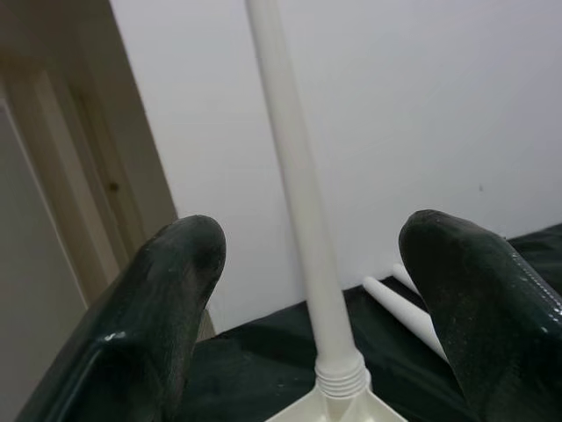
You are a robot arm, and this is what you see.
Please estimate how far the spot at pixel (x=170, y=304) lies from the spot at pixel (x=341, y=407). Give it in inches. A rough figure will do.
12

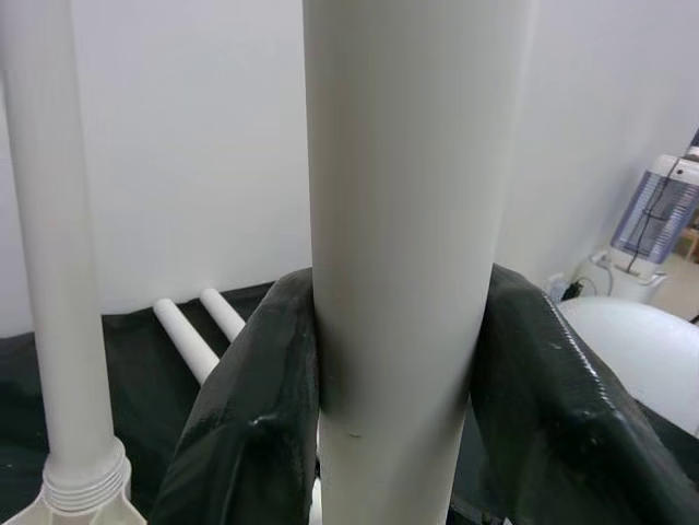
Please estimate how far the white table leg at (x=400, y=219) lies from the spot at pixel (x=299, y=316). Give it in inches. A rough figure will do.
1

